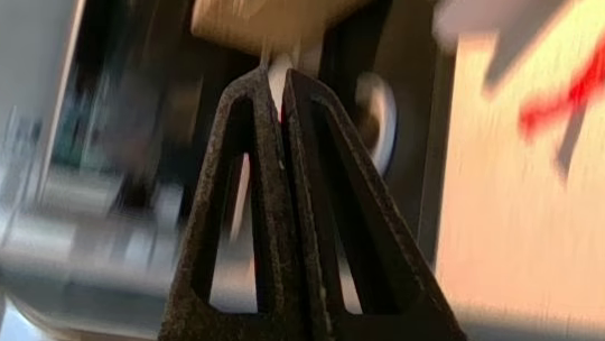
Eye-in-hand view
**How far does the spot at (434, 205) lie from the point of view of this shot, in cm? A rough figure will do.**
62

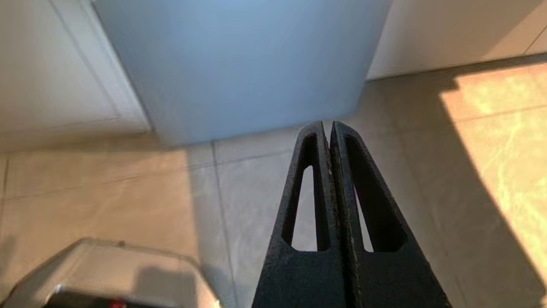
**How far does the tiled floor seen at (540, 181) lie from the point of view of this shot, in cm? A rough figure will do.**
122

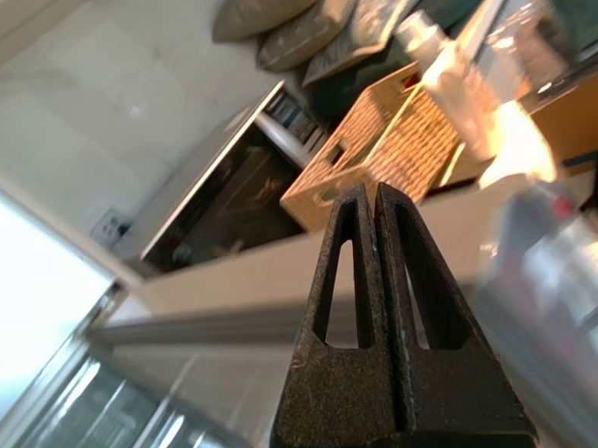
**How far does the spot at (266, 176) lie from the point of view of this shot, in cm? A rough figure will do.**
111

